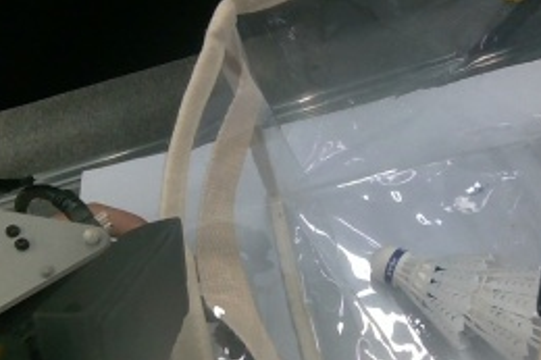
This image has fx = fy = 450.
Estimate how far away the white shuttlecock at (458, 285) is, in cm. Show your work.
Real size: about 5.9 cm
Edge pixels: (447, 337), (465, 256)
Apparent size = sqrt((465 - 447)^2 + (337 - 256)^2) = 83 px
Depth = focal length * real size / apparent size = 450 * 5.9 / 83 = 32.0 cm
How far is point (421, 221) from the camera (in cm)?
34.1
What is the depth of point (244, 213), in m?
0.36
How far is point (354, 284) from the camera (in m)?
0.31
